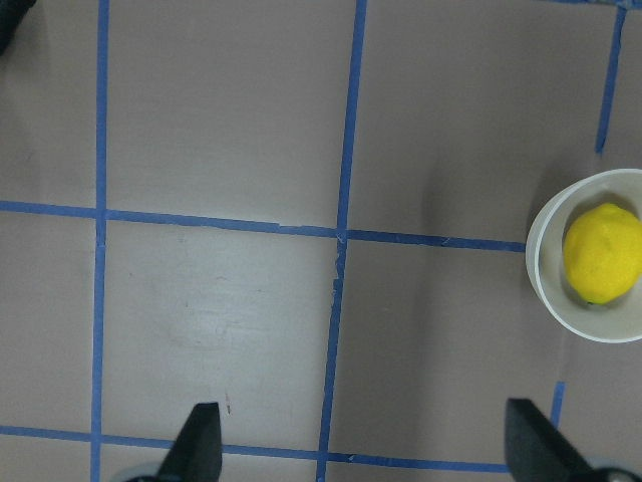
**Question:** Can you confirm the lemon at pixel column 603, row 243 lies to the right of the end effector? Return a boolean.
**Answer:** true

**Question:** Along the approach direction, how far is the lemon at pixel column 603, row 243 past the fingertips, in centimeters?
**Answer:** 25.0

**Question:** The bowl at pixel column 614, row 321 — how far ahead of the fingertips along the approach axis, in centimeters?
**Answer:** 26.4

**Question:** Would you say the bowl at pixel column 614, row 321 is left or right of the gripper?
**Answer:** right

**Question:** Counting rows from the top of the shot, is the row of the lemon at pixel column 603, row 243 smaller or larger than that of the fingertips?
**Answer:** smaller

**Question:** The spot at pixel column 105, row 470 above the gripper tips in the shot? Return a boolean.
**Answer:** false

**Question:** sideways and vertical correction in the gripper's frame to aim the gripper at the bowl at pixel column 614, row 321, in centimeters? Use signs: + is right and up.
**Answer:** 25.2, -4.5

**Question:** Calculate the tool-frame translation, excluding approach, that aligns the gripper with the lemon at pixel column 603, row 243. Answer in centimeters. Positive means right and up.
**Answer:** 22.8, 2.9

